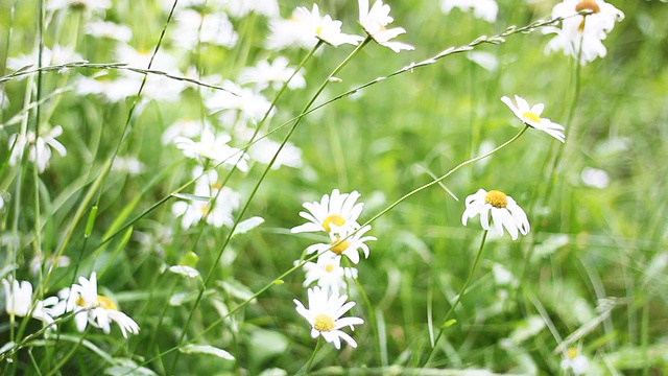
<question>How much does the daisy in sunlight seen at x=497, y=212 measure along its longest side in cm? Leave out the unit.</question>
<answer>4.1</answer>
